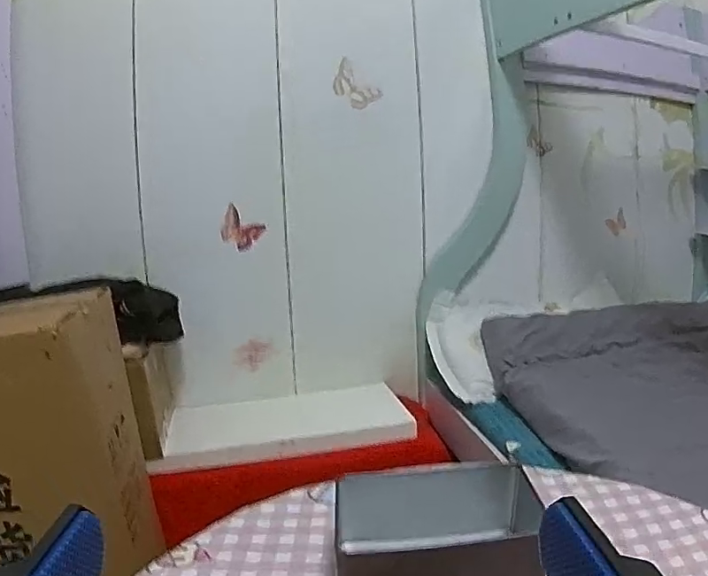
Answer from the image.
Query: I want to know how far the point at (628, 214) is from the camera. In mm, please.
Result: 1692 millimetres.
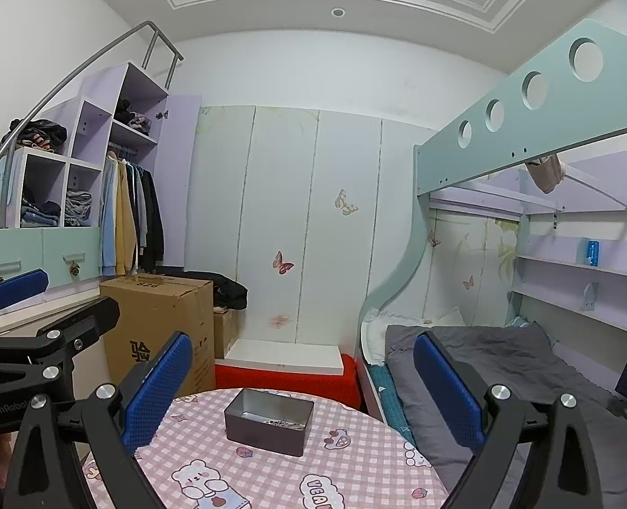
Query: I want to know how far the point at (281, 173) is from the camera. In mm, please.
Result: 1581 millimetres.
